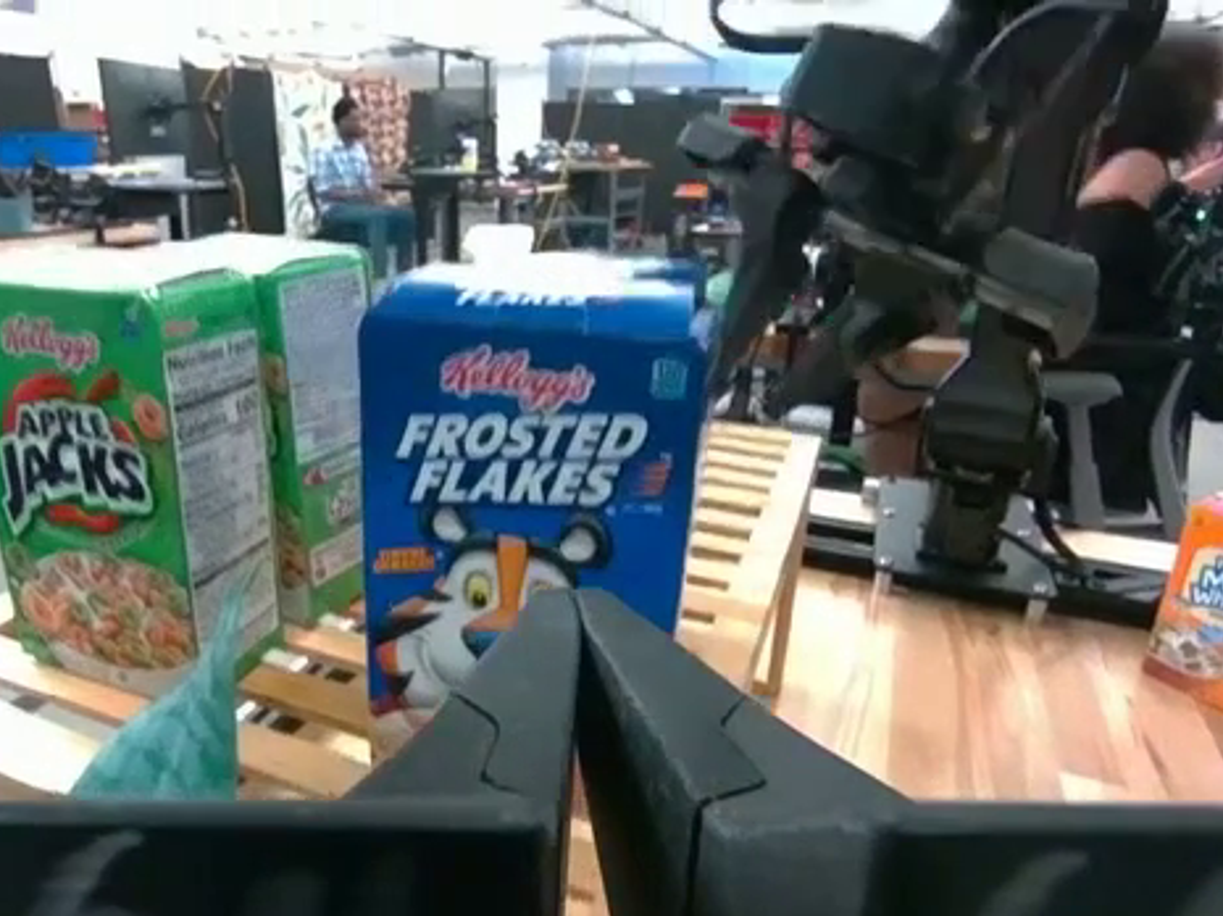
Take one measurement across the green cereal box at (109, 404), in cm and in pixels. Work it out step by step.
True span ≈ 12.7 cm
Opposite edges: (98, 251), (130, 687)
Span in the image = √((130 − 98)² + (687 − 251)²) = 437 px
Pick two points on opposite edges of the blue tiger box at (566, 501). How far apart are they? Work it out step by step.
True span ≈ 7.4 cm
Opposite edges: (363, 508), (691, 498)
Span in the image = √((691 − 363)² + (508 − 498)²) = 328 px
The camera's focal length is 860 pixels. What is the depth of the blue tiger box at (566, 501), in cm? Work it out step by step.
Depth = focal length × true span ÷ span in the image = 860 × 7.4 ÷ 328 = 19.4 cm
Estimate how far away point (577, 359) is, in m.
0.176
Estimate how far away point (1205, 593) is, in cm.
52.9
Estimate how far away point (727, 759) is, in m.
0.063
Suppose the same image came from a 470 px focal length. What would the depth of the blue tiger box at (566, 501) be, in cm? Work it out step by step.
Depth = focal length × true span ÷ span in the image = 470 × 7.4 ÷ 328 = 10.6 cm
